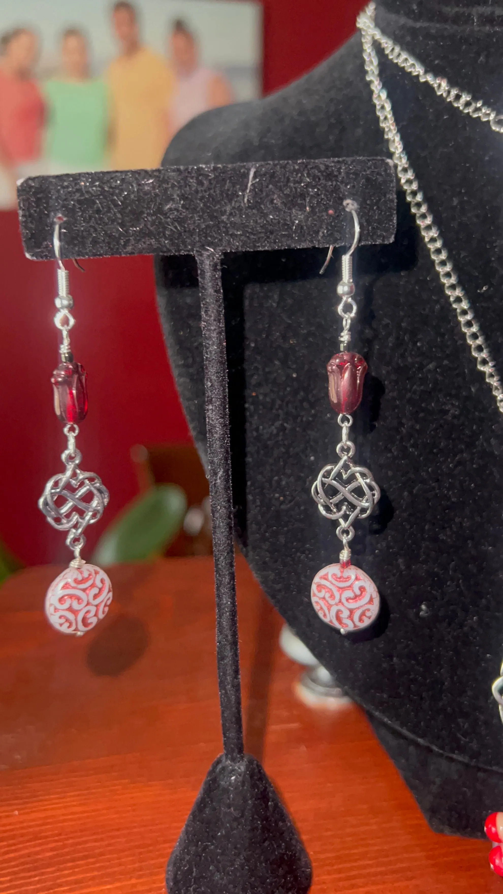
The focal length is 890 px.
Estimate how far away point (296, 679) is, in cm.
22.7
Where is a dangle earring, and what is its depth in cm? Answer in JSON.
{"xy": [343, 475], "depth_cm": 16.7}
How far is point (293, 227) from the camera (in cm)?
14.5
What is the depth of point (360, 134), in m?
0.171
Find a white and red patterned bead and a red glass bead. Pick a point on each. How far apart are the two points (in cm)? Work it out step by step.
White and red patterned bead: at (78, 599), depth ≈ 16.5 cm
Red glass bead: at (345, 381), depth ≈ 15.4 cm
Offset across the image ≈ 6.2 cm
Depth offset = 16.5 - 15.4 = 1.1 cm
Straight-line distance = √(offset across the image² + depth offset²) = √(6.2² + 1.1²) = 6.3 cm
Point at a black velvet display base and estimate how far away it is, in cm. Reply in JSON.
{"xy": [233, 217], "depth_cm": 14.4}
